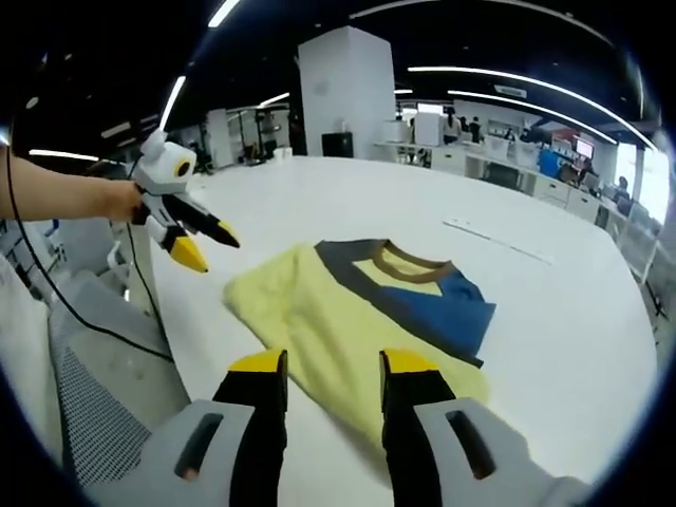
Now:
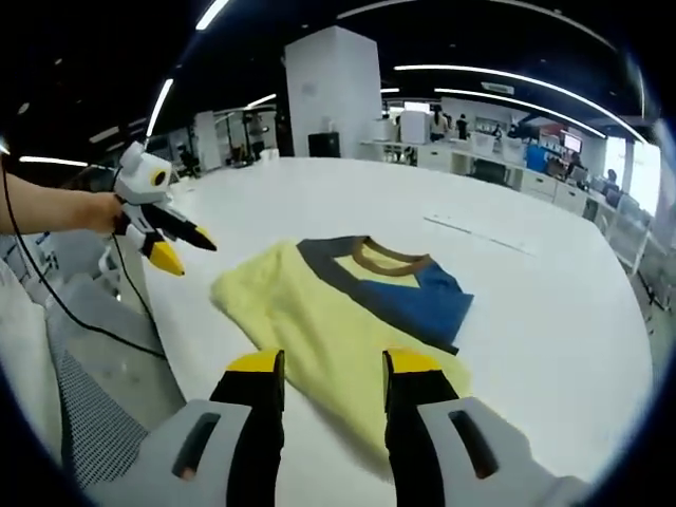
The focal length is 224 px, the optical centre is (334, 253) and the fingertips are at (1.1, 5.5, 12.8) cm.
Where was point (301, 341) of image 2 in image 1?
[321, 352]
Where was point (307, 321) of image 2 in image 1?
[327, 330]
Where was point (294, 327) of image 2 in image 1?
[312, 336]
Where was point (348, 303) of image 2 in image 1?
[369, 311]
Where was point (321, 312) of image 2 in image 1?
[341, 319]
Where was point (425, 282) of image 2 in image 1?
[447, 290]
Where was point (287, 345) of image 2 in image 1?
[305, 355]
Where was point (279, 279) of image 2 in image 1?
[296, 283]
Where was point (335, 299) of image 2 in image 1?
[356, 306]
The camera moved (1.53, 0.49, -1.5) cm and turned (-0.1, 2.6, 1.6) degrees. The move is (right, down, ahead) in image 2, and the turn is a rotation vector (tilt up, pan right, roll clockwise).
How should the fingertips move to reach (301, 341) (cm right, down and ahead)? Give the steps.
In image 1: (321, 352)
Lens distortion: too large to triangulate
Depth: about 22.1 cm
Right of the camera: about -3.4 cm
Down from the camera: about 9.2 cm
From the fingertips = (right, down, depth) - fingertips = (-3.4, 9.2, 22.1) - (1.1, 5.5, 12.8) = (-4.5, 3.7, 9.3) cm
Between the fingers? no
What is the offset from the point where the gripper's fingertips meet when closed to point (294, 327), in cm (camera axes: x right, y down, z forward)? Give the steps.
In image 1: (312, 336)
Lens distortion: too large to triangulate
Depth: about 24.0 cm
Right of the camera: about -4.5 cm
Down from the camera: about 8.4 cm
From the fingertips = (right, down, depth) - fingertips = (-4.5, 8.4, 24.0) - (1.1, 5.5, 12.8) = (-5.6, 2.9, 11.2) cm
Between the fingers? no
